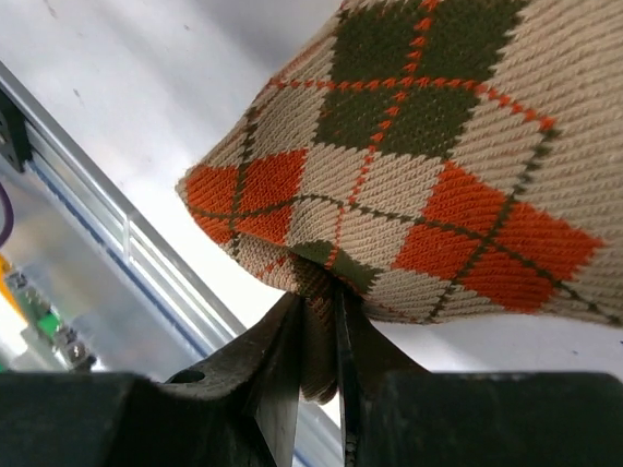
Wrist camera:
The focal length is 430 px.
**Question:** Using depth, how far is point (237, 112) from point (169, 227)?
**Answer:** 11.2 cm

**Question:** Does point (235, 284) or point (237, 112) sit farther from the camera?
**Answer:** point (235, 284)

**Question:** Depth reading at point (169, 227)?
**Answer:** 24.1 cm

**Question:** Estimate the distance between the camera and point (326, 234).
**Answer:** 11.2 cm

